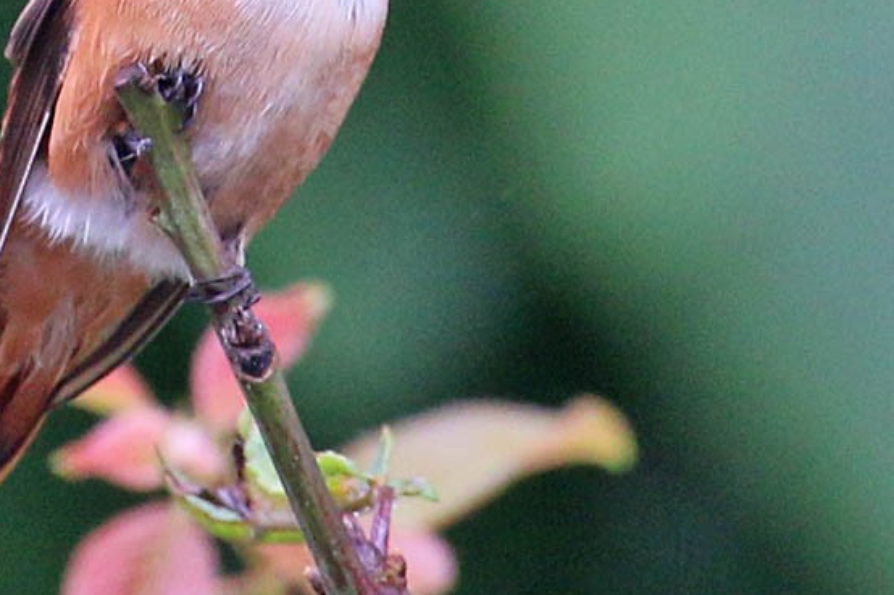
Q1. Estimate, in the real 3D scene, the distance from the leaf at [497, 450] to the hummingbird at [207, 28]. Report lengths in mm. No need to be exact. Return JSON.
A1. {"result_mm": 39}

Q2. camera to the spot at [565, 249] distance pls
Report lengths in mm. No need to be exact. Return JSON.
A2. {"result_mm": 281}

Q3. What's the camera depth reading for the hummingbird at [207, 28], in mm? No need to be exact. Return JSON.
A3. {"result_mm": 222}

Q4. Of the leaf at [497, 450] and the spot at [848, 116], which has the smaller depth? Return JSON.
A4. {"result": "leaf at [497, 450]"}

